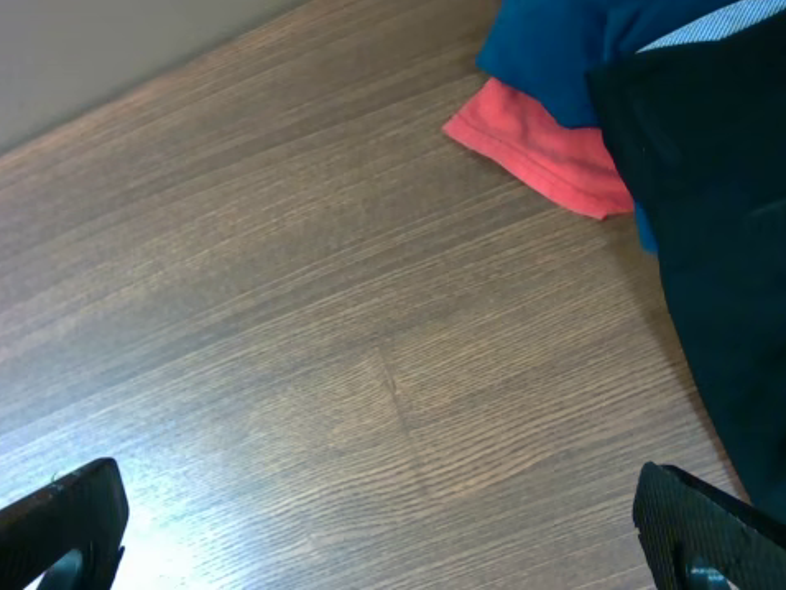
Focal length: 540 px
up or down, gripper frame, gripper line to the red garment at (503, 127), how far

up: 23 millimeters

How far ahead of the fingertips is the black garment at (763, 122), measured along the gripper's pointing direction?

226 millimeters

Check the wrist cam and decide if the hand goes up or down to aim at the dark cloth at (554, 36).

up

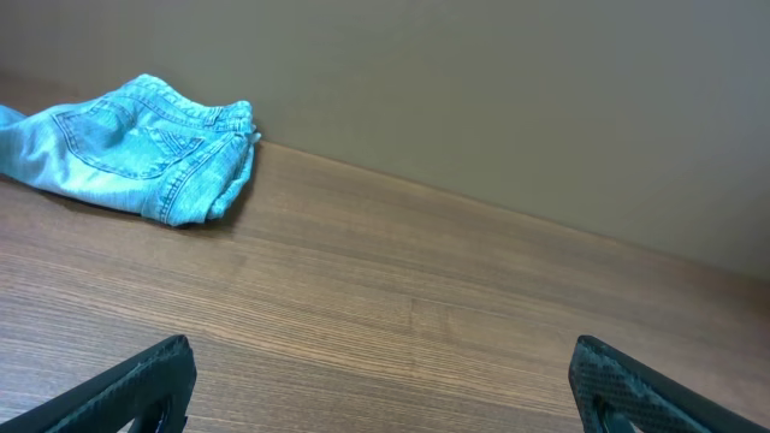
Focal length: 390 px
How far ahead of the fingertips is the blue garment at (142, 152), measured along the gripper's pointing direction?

337 millimeters

